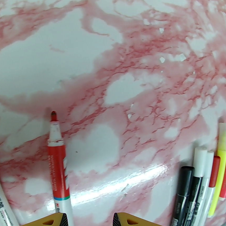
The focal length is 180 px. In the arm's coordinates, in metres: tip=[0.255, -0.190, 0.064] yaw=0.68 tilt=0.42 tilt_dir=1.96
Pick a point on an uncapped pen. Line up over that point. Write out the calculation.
Uncapped pen: pixel (59, 165)
Going straight down, the gripper lands at: (71, 179)
Gap right in the image ≈ -0.010 m
Gap up in the image ≈ 0.017 m
Image right, in the arm's axes = (cos(yaw), sin(yaw)) = (cos(0.68), sin(0.68)) = (0.778, 0.629)
Image up, in the arm's axes = (-sin(yaw), cos(yaw)) = (-0.629, 0.778)
Move = gap right × image right + gap up × image up = -0.010 × (0.778, 0.629) + 0.017 × (-0.629, 0.778) = (-0.018, 0.007) m
New position = tip + move = (0.255, -0.190) + (-0.018, 0.007) = (0.237, -0.183) m
Length of the move = √((-0.018)² + 0.007²) = 0.019 m
Lined up before the move (within 0.02 m)? 0.019 < 0.02, so yes
